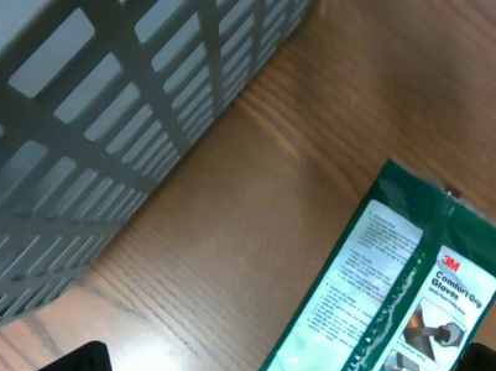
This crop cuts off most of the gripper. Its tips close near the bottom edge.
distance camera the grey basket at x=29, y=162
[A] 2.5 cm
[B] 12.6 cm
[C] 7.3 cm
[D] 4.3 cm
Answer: B
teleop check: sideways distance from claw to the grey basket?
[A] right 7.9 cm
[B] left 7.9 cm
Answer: B
